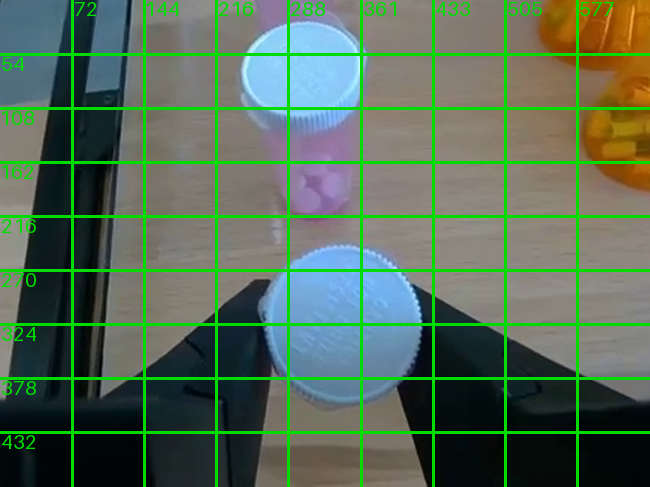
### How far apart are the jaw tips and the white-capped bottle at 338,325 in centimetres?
2.4

